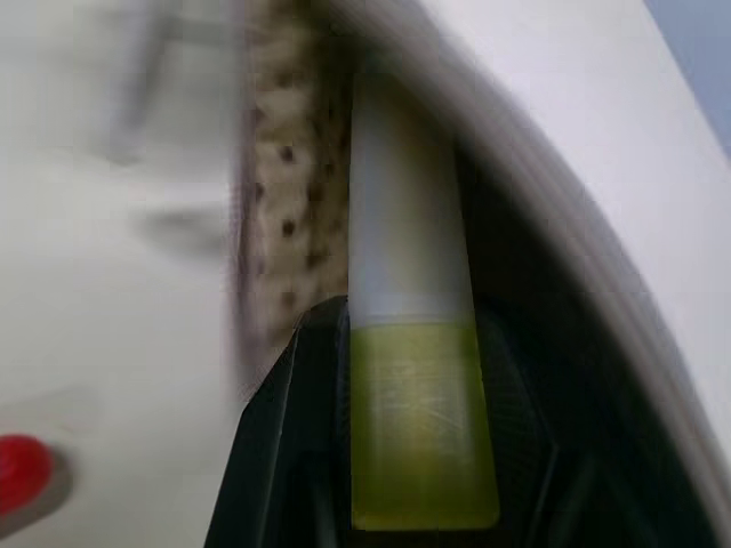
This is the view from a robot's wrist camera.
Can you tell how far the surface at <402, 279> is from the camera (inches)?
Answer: approx. 3.3 inches
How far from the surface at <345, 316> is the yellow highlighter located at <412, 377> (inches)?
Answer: approx. 0.7 inches
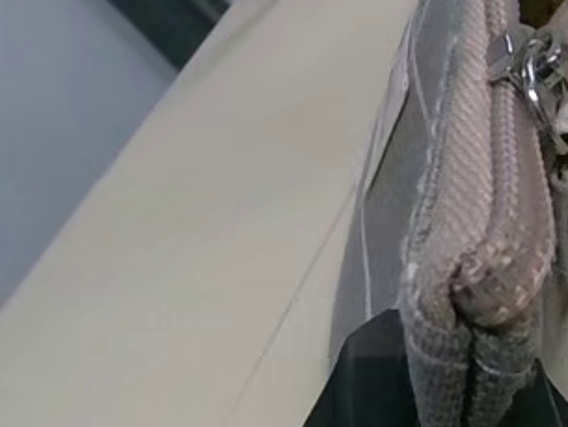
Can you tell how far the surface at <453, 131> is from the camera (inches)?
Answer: approx. 3.0 inches
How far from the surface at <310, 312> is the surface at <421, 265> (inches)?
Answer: approx. 7.6 inches
